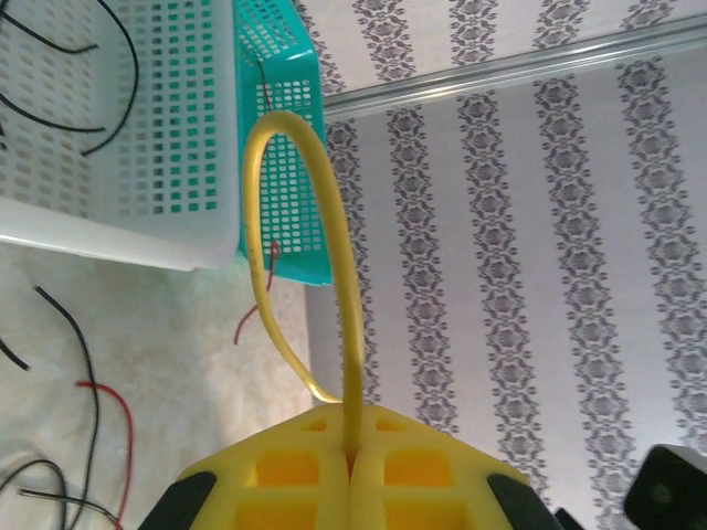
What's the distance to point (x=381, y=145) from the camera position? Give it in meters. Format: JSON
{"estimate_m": 0.840}
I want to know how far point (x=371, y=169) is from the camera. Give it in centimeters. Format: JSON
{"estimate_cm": 84.1}
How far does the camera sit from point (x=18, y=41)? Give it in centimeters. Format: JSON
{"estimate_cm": 28.2}
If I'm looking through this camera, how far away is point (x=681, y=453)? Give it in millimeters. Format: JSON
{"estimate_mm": 195}
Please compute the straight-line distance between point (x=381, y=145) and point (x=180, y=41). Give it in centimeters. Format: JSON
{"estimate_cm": 52.8}
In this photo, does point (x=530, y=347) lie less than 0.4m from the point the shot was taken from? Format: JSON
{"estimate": false}
